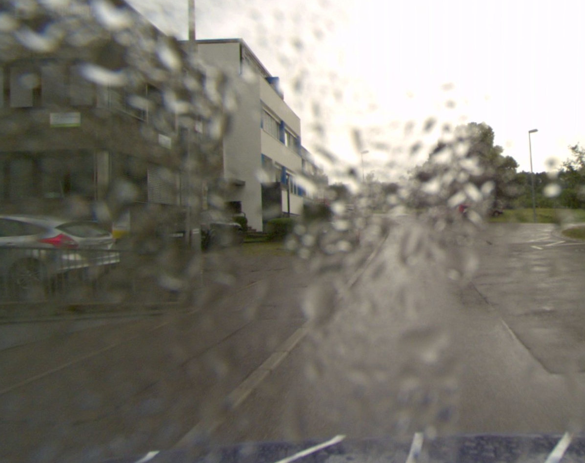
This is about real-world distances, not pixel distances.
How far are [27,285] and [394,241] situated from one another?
14096 millimetres

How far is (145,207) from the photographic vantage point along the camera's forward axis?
1985 cm

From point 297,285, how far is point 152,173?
482 inches

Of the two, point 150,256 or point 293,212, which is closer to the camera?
point 150,256

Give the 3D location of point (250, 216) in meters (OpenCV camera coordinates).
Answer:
(-2.05, -0.89, 27.28)

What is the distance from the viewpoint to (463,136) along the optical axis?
4072 cm

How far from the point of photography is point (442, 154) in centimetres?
5538

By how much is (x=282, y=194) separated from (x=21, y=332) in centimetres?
1939

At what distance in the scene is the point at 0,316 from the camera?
881 centimetres

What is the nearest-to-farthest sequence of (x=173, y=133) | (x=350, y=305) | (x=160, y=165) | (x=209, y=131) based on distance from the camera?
(x=350, y=305) < (x=160, y=165) < (x=173, y=133) < (x=209, y=131)

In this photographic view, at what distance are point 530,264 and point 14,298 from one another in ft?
35.5

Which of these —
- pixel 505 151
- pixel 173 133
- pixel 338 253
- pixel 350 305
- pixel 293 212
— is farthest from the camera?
pixel 505 151

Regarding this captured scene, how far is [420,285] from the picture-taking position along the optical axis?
357 inches

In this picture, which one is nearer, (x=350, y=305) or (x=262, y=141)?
(x=350, y=305)

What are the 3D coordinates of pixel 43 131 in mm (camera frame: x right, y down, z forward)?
(-7992, -3472, 18106)

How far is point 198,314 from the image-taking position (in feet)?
26.6

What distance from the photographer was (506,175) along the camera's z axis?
38533 mm

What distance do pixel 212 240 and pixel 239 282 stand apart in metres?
6.78

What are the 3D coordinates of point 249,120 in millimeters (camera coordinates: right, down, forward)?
(-2152, -6468, 27317)

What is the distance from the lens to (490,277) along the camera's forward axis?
905 cm

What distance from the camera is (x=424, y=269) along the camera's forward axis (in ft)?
36.7

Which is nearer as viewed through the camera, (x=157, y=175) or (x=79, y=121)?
(x=79, y=121)

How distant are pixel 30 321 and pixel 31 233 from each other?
7.22 feet
